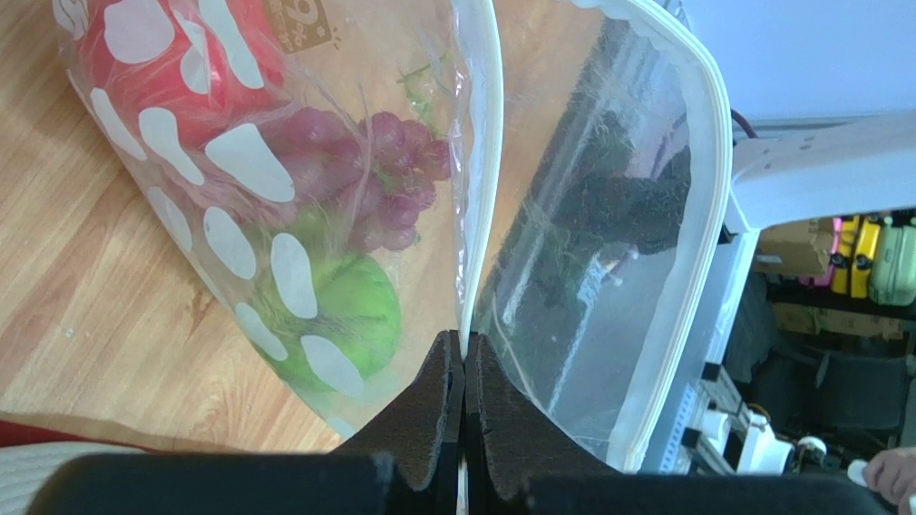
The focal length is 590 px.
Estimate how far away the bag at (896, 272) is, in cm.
363.1
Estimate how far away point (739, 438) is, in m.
1.077
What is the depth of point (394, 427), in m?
0.087
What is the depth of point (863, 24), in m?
0.643
